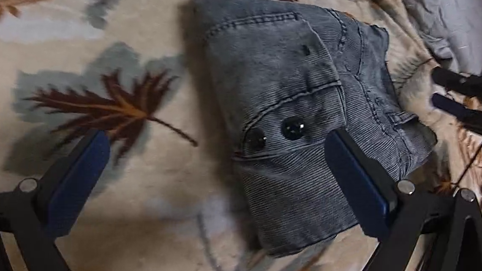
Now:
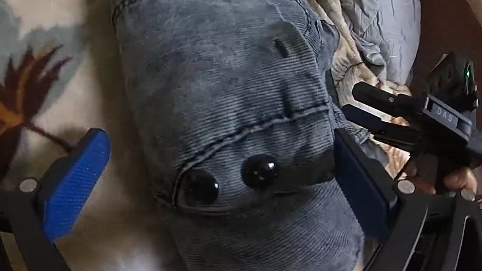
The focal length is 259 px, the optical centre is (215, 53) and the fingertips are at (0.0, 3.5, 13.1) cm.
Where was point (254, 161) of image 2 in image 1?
[289, 121]
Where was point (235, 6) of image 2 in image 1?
[279, 27]
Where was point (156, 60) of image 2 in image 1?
[229, 68]
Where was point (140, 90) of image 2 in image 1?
[222, 89]
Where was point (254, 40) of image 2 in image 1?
[290, 48]
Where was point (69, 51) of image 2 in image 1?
[175, 72]
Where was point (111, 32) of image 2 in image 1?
[202, 57]
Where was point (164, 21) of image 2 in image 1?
[233, 44]
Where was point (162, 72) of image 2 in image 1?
[234, 75]
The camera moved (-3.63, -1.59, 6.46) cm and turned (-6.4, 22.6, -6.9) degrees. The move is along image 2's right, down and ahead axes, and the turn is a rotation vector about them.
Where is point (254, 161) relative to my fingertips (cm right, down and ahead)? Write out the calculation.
Same point in image 1: (289, 121)
Lens distortion: small
Without the rotation = (289, 121) rotated by (6.4, -22.6, 6.9) degrees = (178, 91)
Parallax in x = 178 − 254 = -76 px
Pixels from centre = 178 − 215 = -37 px
Depth = (focal length × move right − pixels from centre × move ahead) ÷ parallax = (259 × (-3.63) − (-37) × 6.46) ÷ (-76) = (-940.17 − (-239.02)) ÷ (-76) = -701.15 ÷ (-76) = 9.2 cm
Right of the camera ≈ 1.5 cm
Down from the camera ≈ 4.2 cm
From the fingertips = (right, down, depth) − fingertips = (1.5, 4.2, 9.2) − (0.0, 3.5, 13.1) = (1.5, 0.7, -3.9) cm
If I closed now, would that point be between the fingertips? maybe
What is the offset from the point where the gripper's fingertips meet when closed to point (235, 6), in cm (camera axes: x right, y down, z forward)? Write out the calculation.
Same point in image 1: (279, 27)
Lens distortion: small
Without the rotation = (279, 27) rotated by (6.4, -22.6, 6.9) degrees = (180, 0)
Parallax in x = 180 − 235 = -55 px
Pixels from centre = 180 − 215 = -35 px
Depth = (focal length × move right − pixels from centre × move ahead) ÷ parallax = (259 × (-3.63) − (-35) × 6.46) ÷ (-55) = (-940.17 − (-226.1)) ÷ (-55) = -714.07 ÷ (-55) = 13.0 cm
Right of the camera = (x − centre x) × depth ÷ focal length = (235 − 215) × 13.0 ÷ 259 = 1.0 cm
Down from the camera = (y − centre y) × depth ÷ focal length = (6 − 53) × 13.0 ÷ 259 = -2.4 cm
From the fingertips = (right, down, depth) − fingertips = (1.0, -2.4, 13.0) − (0.0, 3.5, 13.1) = (1.0, -5.9, -0.1) cm
If I closed now, would that point be between the fingertips? no
